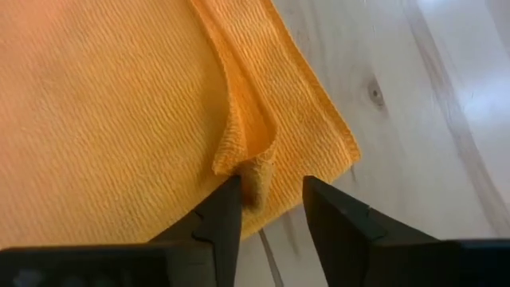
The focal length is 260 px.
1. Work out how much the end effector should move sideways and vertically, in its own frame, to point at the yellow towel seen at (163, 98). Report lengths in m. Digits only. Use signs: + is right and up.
[-0.052, 0.033]
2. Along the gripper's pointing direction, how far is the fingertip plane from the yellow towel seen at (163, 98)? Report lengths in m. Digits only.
0.024
